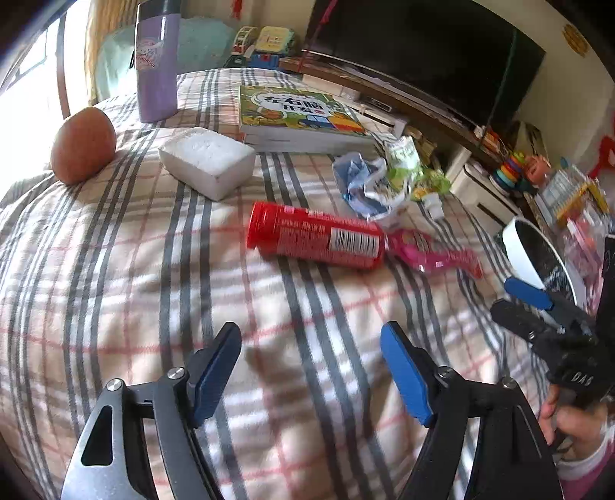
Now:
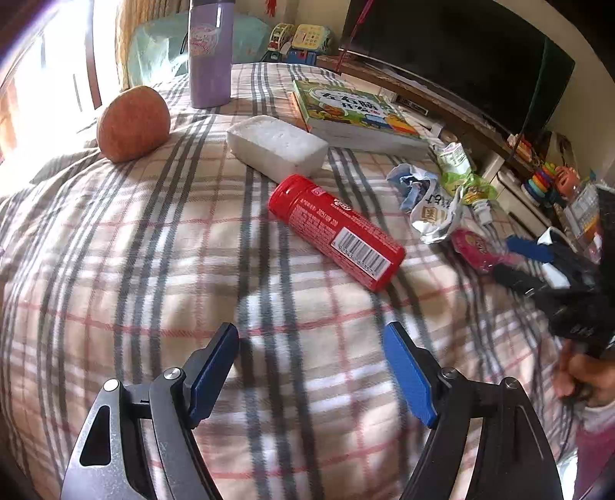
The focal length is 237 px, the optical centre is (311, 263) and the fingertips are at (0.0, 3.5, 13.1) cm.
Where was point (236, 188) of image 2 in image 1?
[166, 205]
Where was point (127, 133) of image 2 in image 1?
[74, 156]
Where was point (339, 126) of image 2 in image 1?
[275, 130]
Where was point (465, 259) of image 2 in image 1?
[404, 261]
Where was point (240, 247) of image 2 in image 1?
[163, 264]
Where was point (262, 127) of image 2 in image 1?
[191, 140]
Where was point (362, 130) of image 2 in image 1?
[300, 132]
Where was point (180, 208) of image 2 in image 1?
[116, 229]
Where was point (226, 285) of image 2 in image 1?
[150, 303]
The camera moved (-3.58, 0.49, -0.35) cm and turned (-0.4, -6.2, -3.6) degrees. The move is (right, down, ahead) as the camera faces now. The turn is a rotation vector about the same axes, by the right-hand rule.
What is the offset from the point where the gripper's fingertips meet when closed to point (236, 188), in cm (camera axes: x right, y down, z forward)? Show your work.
Match in image 1: (166, 205)
Lens distortion: too large to triangulate
Depth by eye ≈ 17.4 cm
Right of the camera ≈ -5.9 cm
Down from the camera ≈ -5.9 cm
Offset = (right, down, depth) − fingertips = (-5.9, -5.9, 17.4) − (0.0, 3.5, 13.1) = (-5.9, -9.4, 4.3) cm
Would the fingertips close on that exact spot? no
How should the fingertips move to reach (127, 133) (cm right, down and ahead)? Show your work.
Match in image 1: (74, 156)
Lens distortion: too large to triangulate
Depth by eye ≈ 15.6 cm
Right of the camera ≈ -18.5 cm
Down from the camera ≈ -13.1 cm
Offset = (right, down, depth) − fingertips = (-18.5, -13.1, 15.6) − (0.0, 3.5, 13.1) = (-18.5, -16.6, 2.5) cm
Would the fingertips close on that exact spot? no
